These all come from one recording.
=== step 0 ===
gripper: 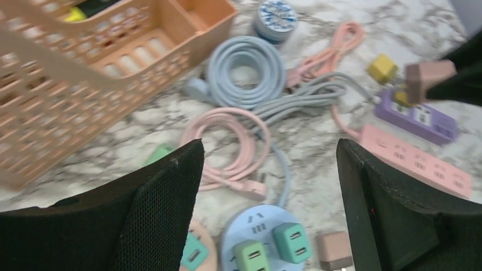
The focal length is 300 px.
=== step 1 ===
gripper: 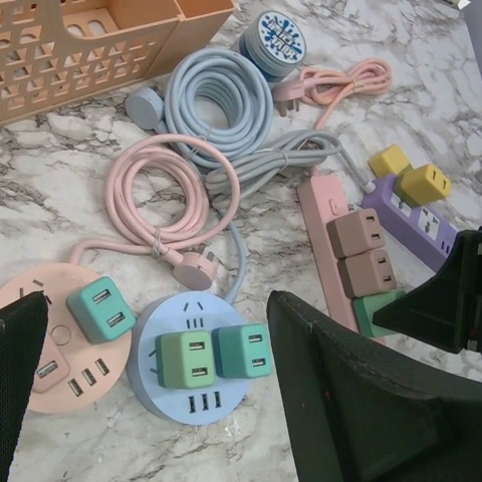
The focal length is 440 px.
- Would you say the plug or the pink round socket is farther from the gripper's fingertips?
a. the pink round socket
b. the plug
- a
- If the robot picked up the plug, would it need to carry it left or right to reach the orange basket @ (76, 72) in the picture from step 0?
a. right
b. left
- b
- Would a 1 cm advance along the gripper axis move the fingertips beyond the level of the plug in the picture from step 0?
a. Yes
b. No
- b
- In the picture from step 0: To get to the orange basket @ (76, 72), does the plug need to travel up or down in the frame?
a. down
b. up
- b
